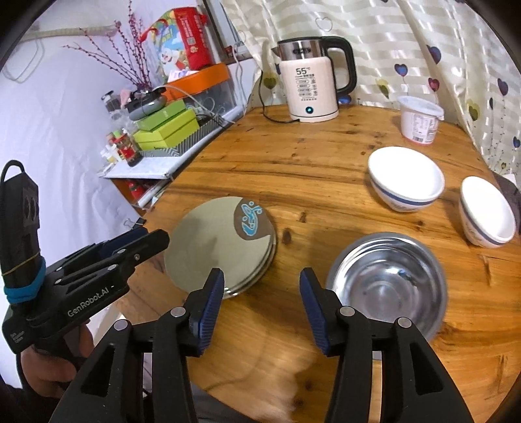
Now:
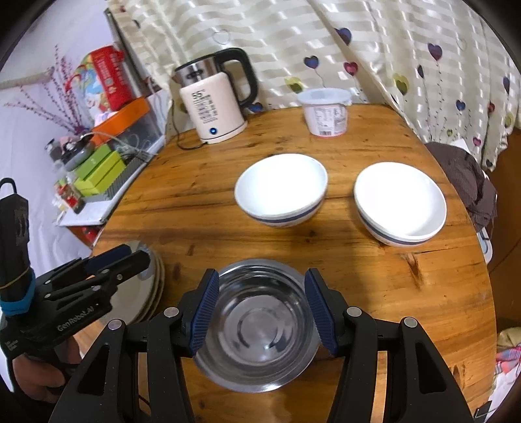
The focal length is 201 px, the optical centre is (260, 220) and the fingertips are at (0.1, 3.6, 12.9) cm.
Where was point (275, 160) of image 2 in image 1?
[397, 150]
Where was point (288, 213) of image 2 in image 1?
[412, 198]
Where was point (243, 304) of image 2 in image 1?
[369, 276]
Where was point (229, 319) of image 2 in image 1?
[357, 290]
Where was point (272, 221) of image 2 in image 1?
[401, 200]
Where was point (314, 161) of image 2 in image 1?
[430, 161]
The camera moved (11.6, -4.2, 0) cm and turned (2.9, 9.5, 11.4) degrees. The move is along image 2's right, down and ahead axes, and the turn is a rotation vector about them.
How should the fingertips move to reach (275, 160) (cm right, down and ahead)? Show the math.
Same point in image 1: (397, 150)
Lens distortion: too large to triangulate
Depth by eye ≈ 26.4 cm
Right of the camera ≈ 2.1 cm
Down from the camera ≈ -8.3 cm
Offset = (right, down, depth) - fingertips = (2.1, -8.3, 26.4) - (0.1, 3.6, 12.9) = (2.0, -11.9, 13.5) cm
Between the fingers? no
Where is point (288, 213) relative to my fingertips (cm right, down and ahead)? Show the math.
Same point in image 1: (412, 198)
Lens distortion: too large to triangulate
Depth by eye ≈ 19.9 cm
Right of the camera = (x - centre x) * depth / focal length = (288 - 260) * 19.9 / 201 = 2.8 cm
Down from the camera = (y - centre y) * depth / focal length = (213 - 220) * 19.9 / 201 = -0.7 cm
Offset = (right, down, depth) - fingertips = (2.8, -0.7, 19.9) - (0.1, 3.6, 12.9) = (2.7, -4.3, 7.0) cm
Between the fingers? no
